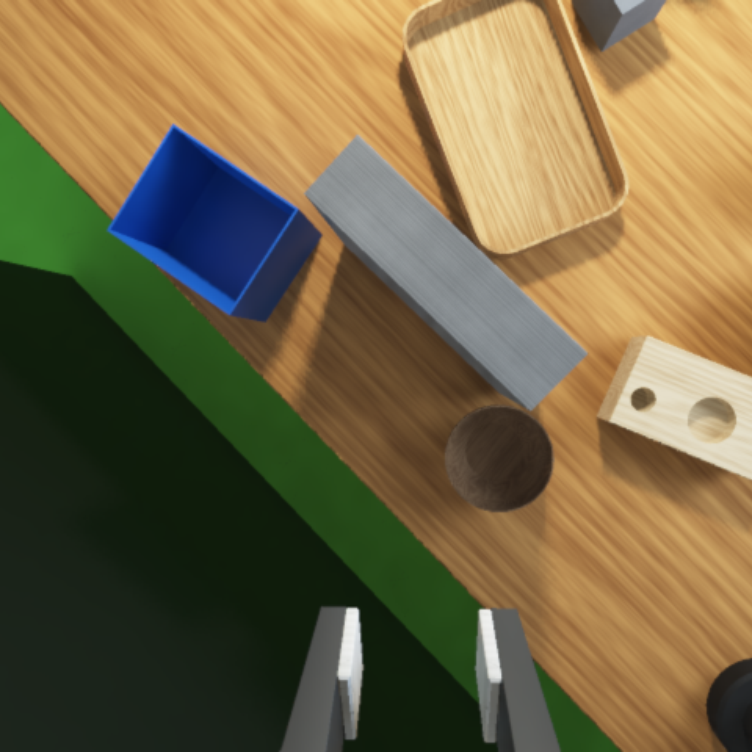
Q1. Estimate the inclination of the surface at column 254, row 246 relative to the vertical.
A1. approximately 90 degrees

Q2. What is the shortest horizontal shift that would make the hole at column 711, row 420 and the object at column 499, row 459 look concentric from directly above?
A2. approximately 17 cm

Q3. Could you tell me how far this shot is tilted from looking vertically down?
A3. approximately 6 degrees

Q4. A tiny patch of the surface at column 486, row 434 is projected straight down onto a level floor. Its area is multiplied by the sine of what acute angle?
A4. approximately 89 degrees

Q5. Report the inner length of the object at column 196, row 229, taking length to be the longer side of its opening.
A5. approximately 11 cm

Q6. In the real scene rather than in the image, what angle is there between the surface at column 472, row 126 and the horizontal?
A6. approximately 0 degrees

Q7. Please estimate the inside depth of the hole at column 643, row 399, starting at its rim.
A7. approximately 2 cm

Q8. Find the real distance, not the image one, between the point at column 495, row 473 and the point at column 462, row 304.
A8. approximately 20 cm

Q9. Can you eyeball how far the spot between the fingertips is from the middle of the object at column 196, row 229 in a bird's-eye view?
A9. approximately 23 cm

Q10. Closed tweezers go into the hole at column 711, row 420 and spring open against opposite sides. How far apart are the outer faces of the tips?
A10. approximately 4 cm

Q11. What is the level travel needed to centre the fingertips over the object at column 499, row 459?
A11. approximately 6 cm

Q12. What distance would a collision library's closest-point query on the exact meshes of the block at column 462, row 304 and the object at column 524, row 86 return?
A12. approximately 3 cm

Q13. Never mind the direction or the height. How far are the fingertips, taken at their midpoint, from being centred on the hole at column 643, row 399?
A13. approximately 17 cm

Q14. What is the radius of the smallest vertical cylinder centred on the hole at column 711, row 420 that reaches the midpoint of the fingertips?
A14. approximately 22 cm

